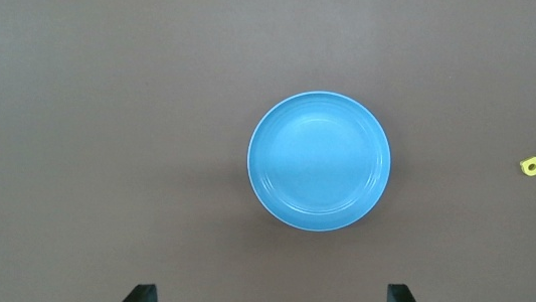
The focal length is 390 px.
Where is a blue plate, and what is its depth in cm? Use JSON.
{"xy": [318, 151], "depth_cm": 55.5}
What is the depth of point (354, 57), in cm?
54.2
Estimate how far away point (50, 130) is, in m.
0.566
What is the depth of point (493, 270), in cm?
58.3
